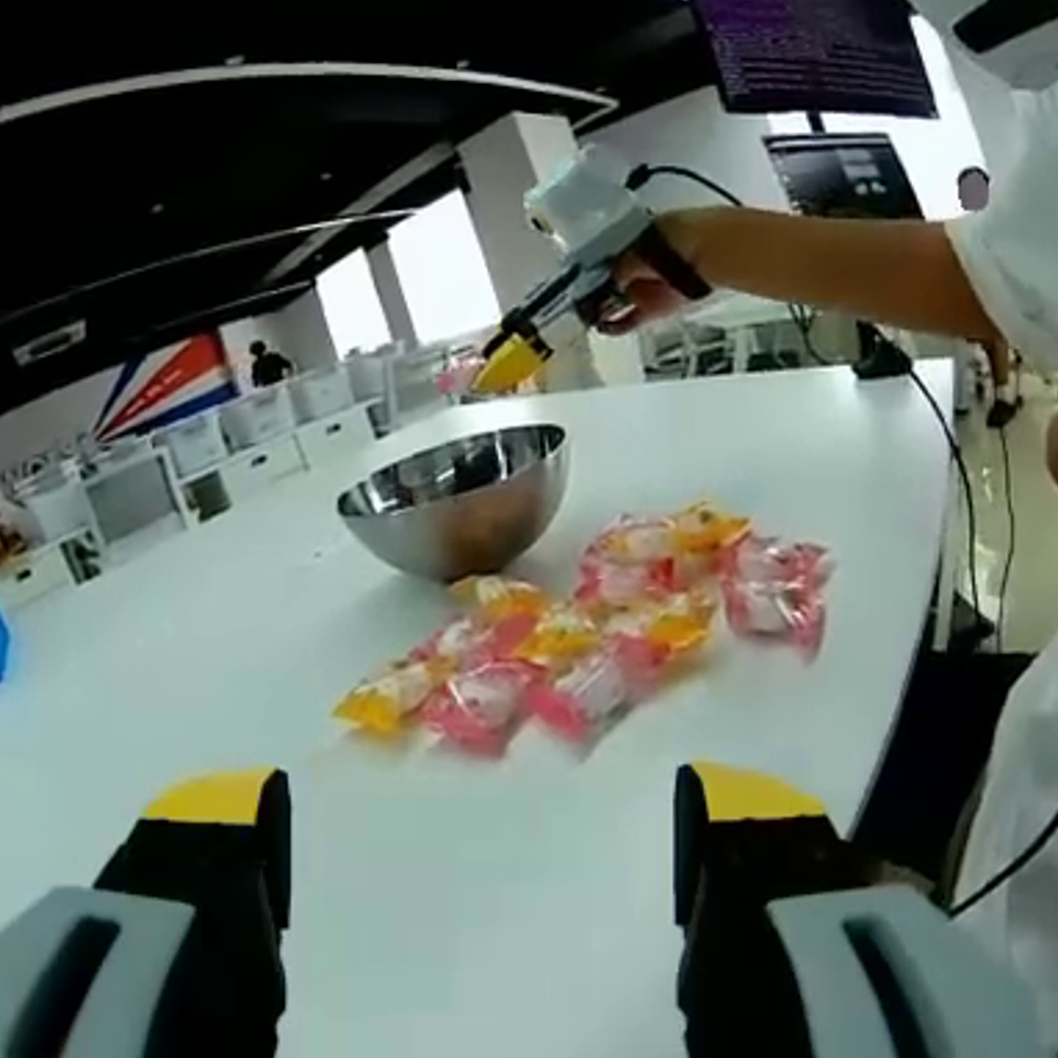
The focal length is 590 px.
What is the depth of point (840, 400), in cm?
62.0
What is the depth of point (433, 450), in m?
0.562
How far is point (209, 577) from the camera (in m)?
0.719
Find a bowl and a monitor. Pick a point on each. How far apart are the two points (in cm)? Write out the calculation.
Bowl: at (452, 510), depth ~ 39.2 cm
Monitor: at (810, 62), depth ~ 68.8 cm
Offset across the image ~ 97.3 cm
Depth offset = 68.8 - 39.2 = 29.6 cm
Straight-line distance = sqrt(offset across the image**2 + depth offset**2) = sqrt(97.3**2 + 29.6**2) = 101.7 cm
